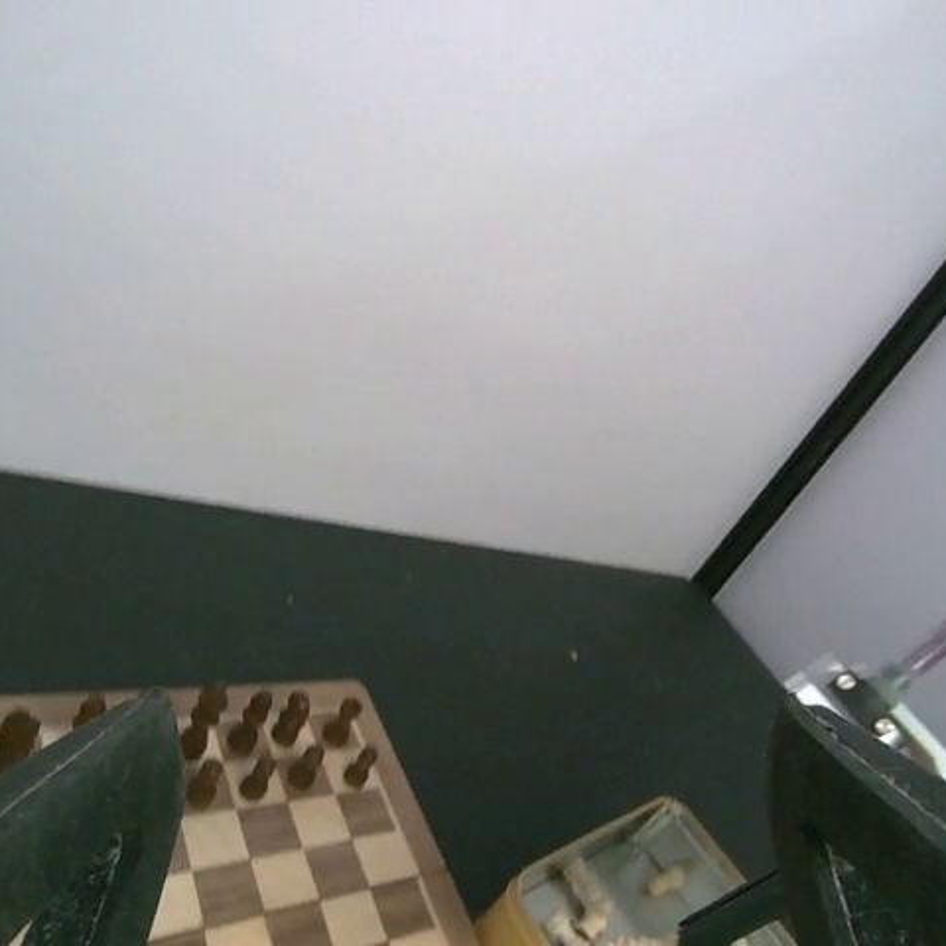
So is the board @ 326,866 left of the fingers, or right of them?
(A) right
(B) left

B

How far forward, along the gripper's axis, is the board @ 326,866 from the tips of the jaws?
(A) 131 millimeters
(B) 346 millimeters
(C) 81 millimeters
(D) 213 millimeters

D

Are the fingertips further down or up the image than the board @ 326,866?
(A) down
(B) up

B

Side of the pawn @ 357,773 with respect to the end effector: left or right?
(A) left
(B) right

A

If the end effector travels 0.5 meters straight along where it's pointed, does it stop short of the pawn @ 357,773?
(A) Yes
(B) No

B

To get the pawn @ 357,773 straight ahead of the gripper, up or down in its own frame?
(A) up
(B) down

B

